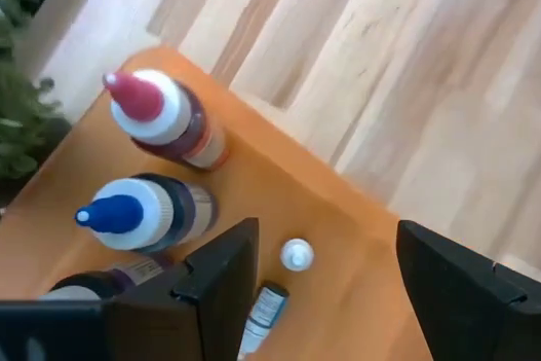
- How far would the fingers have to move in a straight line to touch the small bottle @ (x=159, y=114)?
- 83 mm
